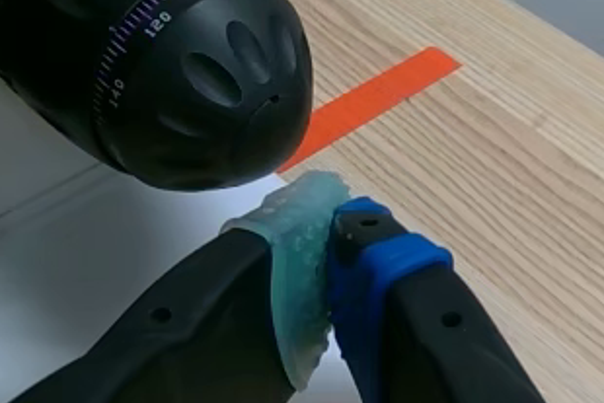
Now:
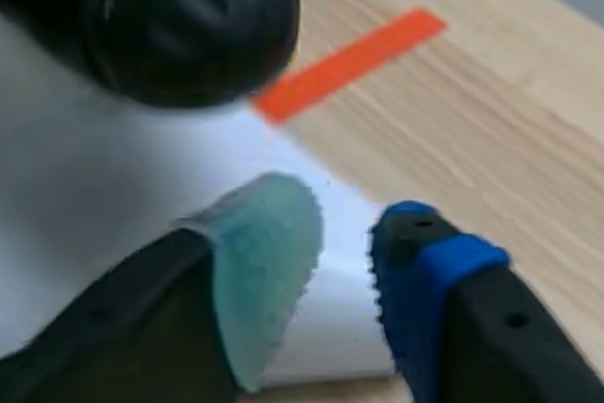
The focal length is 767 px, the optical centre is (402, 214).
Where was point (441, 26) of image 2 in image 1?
[454, 66]
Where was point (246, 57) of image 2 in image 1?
[257, 138]
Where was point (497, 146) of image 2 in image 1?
[509, 191]
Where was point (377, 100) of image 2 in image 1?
[388, 141]
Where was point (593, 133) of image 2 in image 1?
out of view
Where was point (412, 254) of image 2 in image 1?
on the gripper
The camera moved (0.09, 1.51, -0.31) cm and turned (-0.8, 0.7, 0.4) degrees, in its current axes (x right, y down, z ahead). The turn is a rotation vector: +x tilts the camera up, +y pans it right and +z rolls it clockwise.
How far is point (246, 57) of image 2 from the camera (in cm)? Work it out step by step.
Same point in image 1: (257, 138)
Lens distortion: small
With the camera's turn undone = (257, 138) rotated by (0.8, -0.7, -0.4) degrees = (246, 128)
Parallax in y = 128 - 57 = 71 px
Pixels from centre = 128 - 214 = -86 px
Depth = (focal length * move down - pixels from centre * move ahead) / parallax = (767 * 1.51 - (-86) * (-0.31)) / 71 = (1158.17 - 26.66) / 71 = 1131.51 / 71 = 15.9 cm
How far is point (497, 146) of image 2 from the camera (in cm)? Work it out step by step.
Same point in image 1: (509, 191)
Lens distortion: small
With the camera's turn undone = (509, 191) rotated by (0.8, -0.7, -0.4) degrees = (499, 180)
Parallax in y = 180 - 146 = 34 px
Pixels from centre = 180 - 214 = -34 px
Depth = (focal length * move down - pixels from centre * move ahead) / parallax = (767 * 1.51 - (-34) * (-0.31)) / 34 = (1158.17 - 10.54) / 34 = 1147.63 / 34 = 33.8 cm
